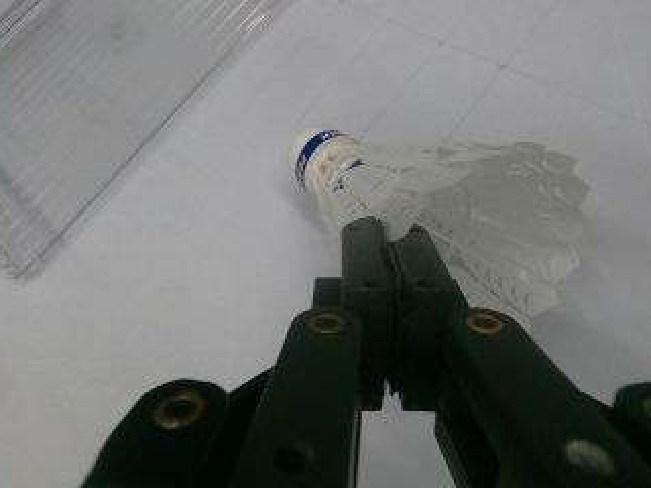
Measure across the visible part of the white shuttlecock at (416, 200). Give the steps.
True size ≈ 9.8 cm
Opposite edges: (289, 160), (576, 251)
Size in the image = √((576 − 289)² + (251 − 160)²) = 301 px
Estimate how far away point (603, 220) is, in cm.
14.8
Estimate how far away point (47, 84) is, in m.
0.248
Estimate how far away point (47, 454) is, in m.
0.168
